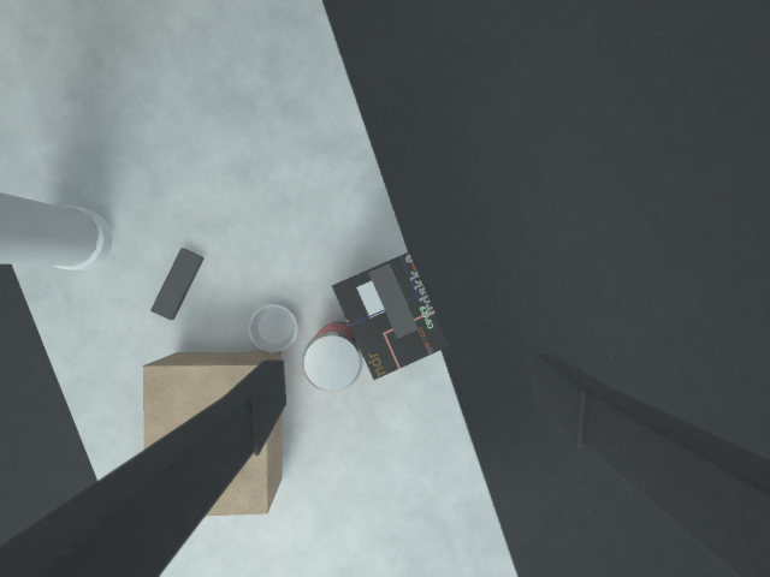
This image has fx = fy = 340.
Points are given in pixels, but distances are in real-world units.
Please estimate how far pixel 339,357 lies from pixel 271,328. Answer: 15.5 centimetres
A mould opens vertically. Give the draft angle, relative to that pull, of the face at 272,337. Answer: 88 deg
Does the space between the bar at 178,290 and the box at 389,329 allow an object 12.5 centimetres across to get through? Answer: yes
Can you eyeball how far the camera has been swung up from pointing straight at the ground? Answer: 4 deg
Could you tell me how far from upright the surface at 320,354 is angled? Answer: 90 deg
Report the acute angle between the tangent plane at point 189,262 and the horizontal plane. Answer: 1 deg
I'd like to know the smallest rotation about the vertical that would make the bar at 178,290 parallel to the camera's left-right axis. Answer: 64 deg
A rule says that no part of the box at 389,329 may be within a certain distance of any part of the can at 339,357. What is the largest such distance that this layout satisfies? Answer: 1.2 centimetres
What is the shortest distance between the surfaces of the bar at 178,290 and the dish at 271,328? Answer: 10.1 centimetres
